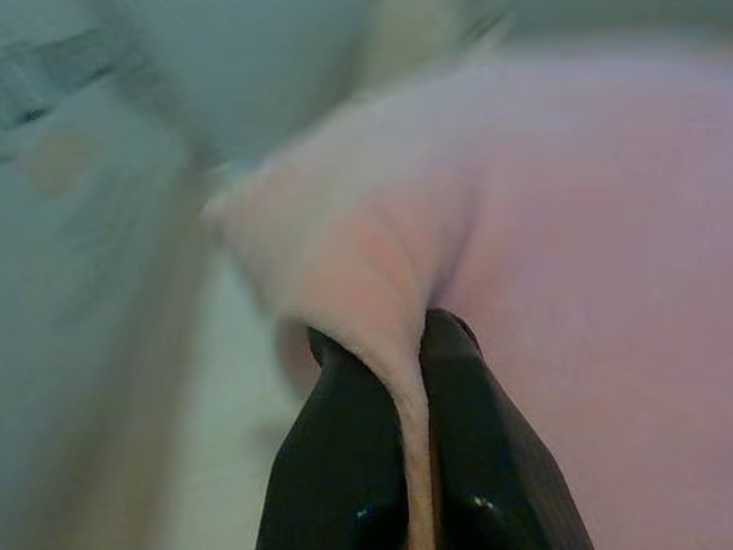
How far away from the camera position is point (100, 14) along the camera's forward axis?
0.83 metres

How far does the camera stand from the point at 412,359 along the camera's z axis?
0.07 m

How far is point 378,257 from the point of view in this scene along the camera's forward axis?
89 mm

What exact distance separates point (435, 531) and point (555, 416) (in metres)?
0.04

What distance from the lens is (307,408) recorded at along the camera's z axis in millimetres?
67

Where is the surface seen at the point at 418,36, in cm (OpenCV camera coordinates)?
(8.0, -36.7, 82.0)

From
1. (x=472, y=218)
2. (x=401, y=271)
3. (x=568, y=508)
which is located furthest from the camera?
(x=472, y=218)

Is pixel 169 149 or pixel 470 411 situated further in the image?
pixel 169 149

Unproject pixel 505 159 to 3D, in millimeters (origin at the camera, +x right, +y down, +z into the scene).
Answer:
(35, -29, 135)

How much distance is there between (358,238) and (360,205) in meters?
0.01

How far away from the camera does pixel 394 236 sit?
0.10 m

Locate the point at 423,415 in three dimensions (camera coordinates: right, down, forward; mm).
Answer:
(7, 17, 65)

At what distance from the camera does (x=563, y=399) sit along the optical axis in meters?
0.09

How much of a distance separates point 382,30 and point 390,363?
0.89 metres

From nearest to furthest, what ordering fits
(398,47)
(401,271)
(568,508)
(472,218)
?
1. (568,508)
2. (401,271)
3. (472,218)
4. (398,47)

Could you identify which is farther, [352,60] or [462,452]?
[352,60]

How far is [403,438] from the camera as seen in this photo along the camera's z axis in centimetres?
6.4

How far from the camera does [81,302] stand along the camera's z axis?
46.6cm

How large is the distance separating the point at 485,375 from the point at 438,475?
17 millimetres

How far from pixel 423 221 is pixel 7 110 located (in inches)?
20.88

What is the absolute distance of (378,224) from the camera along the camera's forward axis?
98 mm

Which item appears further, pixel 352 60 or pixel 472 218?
pixel 352 60

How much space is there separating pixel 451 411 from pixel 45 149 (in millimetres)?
578
